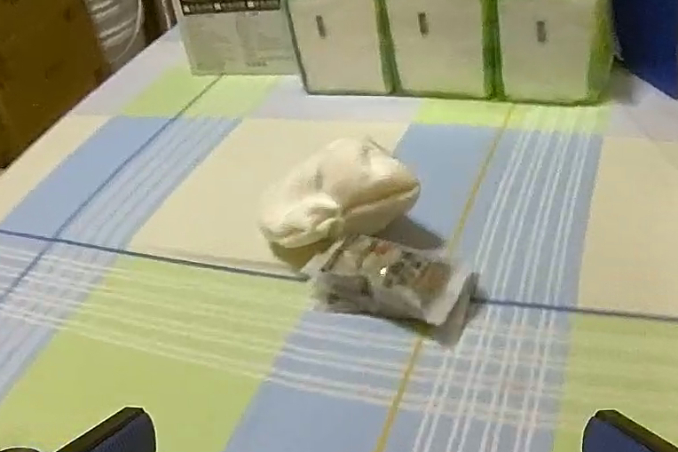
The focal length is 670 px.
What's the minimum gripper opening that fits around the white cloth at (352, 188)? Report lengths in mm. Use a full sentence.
To fit around the white cloth at (352, 188), the fingers should spread 50mm.
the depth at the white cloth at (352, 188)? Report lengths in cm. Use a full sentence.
In this image, the depth of the white cloth at (352, 188) is roughly 36.1cm.
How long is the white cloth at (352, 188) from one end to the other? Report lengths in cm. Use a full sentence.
The longest visible dimension of the white cloth at (352, 188) is 8.5cm.
